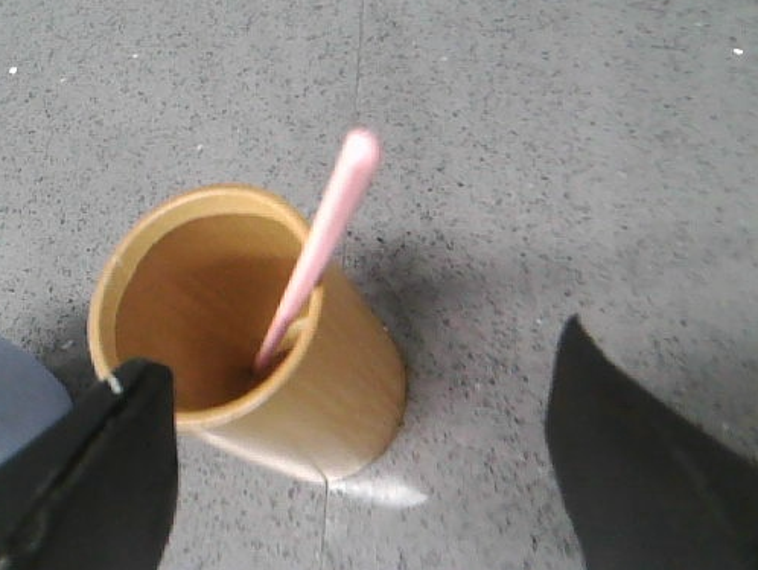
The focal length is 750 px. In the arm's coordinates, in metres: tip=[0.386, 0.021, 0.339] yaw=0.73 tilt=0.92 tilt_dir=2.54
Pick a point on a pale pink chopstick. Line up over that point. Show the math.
Pale pink chopstick: at (358, 159)
Where the gripper would land: (532, 550)
Offset right in the image ≈ -0.004 m
Offset up in the image ≈ 0.057 m
Image right, in the arm's axes = (cos(yaw), sin(yaw)) = (cos(0.73), sin(0.73)) = (0.745, 0.667)
Image up, in the arm's axes = (-sin(yaw), cos(yaw)) = (-0.667, 0.745)
Move = offset right × image right + offset up × image up = -0.004 × (0.745, 0.667) + 0.057 × (-0.667, 0.745) = (-0.041, 0.040) m
New position = tip + move = (0.386, 0.021) + (-0.041, 0.040) = (0.345, 0.061) m
Distance to move = √((-0.041)² + 0.040²) = 0.057 m
Already lined up (within 0.02 m)? 0.057 ≥ 0.02, so no
